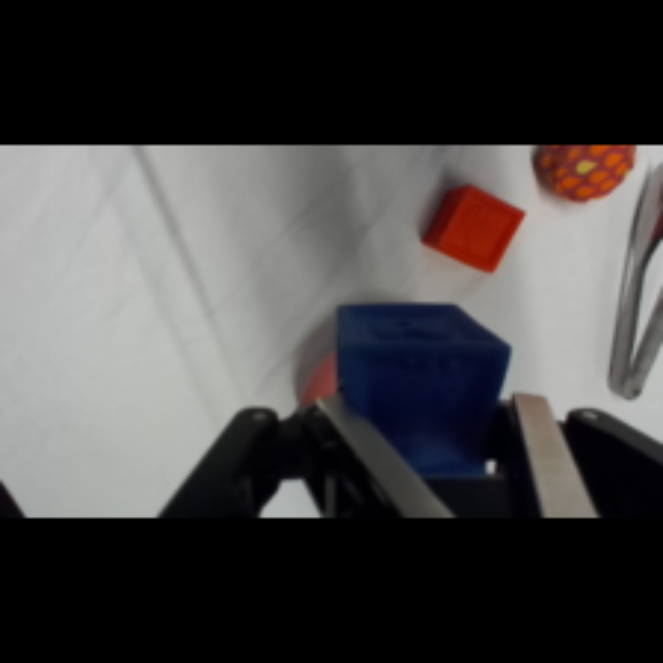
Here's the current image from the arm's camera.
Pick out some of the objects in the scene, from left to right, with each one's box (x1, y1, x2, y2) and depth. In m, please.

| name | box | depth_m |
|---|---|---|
| red cube | [423, 186, 527, 272] | 0.300 |
| orange textured ball | [536, 145, 636, 201] | 0.296 |
| metal tongs | [610, 166, 663, 400] | 0.383 |

